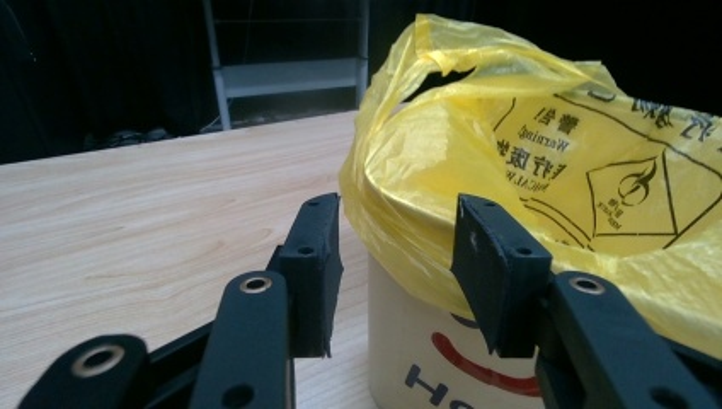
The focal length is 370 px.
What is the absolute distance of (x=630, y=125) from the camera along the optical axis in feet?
0.644

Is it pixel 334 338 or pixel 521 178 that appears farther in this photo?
pixel 334 338

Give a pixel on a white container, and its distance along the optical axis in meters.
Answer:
(407, 336), 0.161 meters

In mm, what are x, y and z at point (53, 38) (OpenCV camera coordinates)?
(-1272, -690, 1515)

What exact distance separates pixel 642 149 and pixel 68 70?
2084mm

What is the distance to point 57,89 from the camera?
1.430m

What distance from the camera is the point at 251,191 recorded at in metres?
0.381

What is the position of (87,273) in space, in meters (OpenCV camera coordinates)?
(-0.208, 0.051, 0.279)

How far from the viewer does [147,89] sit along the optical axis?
1.761m

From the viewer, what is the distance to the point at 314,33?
6.214ft

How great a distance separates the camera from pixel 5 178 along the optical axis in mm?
380

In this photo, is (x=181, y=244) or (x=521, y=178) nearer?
(x=521, y=178)

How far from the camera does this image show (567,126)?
0.209 metres

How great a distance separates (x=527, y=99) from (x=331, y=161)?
0.884 ft

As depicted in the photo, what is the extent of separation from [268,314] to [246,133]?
1.550 ft

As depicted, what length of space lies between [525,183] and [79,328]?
29.8 centimetres

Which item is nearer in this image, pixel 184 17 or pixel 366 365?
pixel 366 365

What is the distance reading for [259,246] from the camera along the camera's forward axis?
31.3 cm

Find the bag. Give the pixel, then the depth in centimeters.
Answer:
(509, 128), 21.5 centimeters
